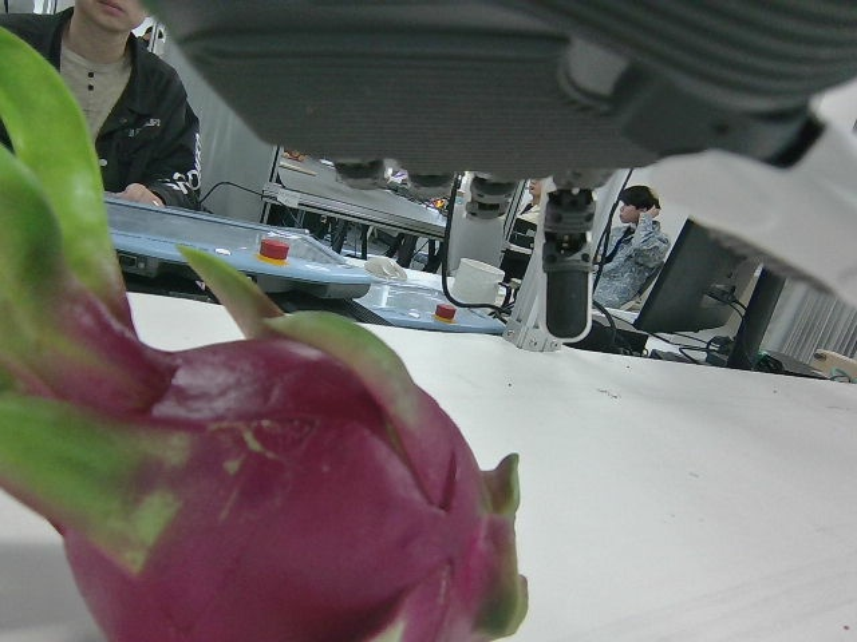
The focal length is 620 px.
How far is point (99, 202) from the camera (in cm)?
16.9
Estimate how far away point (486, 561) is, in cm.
16.1
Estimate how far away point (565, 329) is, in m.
0.205
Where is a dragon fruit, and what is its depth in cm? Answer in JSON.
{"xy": [269, 523], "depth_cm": 13.4}
